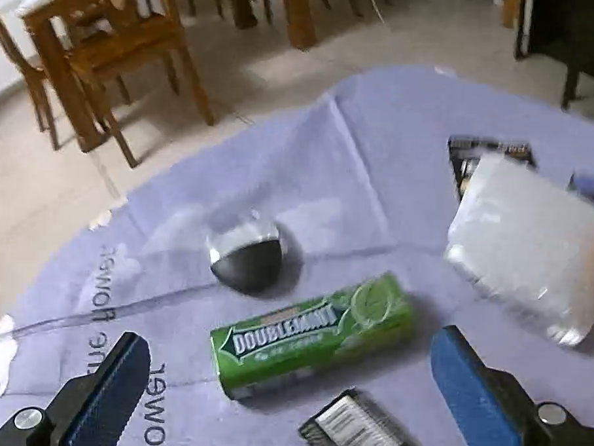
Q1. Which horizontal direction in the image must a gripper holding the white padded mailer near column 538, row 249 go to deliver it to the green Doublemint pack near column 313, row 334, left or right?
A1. Left

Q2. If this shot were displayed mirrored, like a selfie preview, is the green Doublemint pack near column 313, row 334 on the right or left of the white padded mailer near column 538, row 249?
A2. Right

